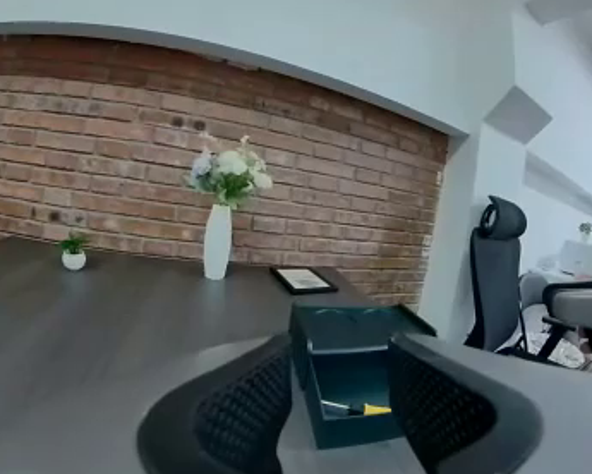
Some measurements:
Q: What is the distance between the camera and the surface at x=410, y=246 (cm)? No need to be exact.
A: 111 cm
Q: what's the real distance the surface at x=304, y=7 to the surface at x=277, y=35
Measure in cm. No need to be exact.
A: 15 cm
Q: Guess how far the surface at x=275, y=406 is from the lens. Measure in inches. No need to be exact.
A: 4 in
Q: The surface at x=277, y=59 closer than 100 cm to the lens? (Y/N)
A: Y
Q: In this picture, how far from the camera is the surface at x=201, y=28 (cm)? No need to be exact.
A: 61 cm
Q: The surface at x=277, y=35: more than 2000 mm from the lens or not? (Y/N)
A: N
